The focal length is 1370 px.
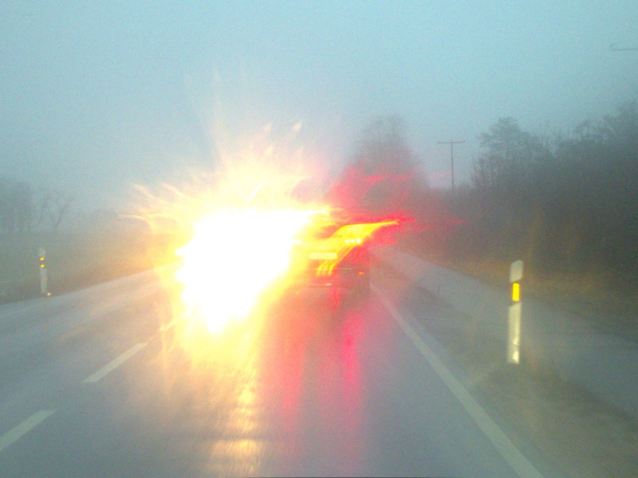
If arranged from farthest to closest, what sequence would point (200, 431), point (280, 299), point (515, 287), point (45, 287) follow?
point (45, 287) → point (280, 299) → point (515, 287) → point (200, 431)

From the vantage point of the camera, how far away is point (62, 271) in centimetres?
3198

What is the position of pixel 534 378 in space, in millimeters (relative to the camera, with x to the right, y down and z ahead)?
(2228, 1431, 14090)

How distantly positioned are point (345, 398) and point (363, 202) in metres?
3.47

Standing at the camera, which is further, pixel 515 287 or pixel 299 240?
pixel 299 240

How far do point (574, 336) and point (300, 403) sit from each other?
421 inches

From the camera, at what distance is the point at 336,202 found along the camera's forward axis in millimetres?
24345

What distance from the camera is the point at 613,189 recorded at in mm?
33571

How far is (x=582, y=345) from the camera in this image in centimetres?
1420

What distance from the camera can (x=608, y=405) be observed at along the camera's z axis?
463 inches

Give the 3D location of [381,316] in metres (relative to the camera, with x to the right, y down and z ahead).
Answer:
(1.11, 1.37, 24.40)

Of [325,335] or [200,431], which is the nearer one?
[200,431]

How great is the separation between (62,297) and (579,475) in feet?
79.9

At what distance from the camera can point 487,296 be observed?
1445 cm

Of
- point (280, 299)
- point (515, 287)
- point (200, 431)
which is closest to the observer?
point (200, 431)

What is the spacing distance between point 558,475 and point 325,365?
1600cm

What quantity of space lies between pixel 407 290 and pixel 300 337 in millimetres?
2088

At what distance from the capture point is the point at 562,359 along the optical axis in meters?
14.3

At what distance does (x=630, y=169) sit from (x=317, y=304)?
30.1 ft

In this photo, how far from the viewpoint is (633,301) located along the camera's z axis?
25.8 meters

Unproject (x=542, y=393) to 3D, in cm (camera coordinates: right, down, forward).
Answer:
(216, 148, 1315)

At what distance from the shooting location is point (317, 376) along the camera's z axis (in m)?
24.2

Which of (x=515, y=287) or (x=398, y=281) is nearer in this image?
(x=515, y=287)
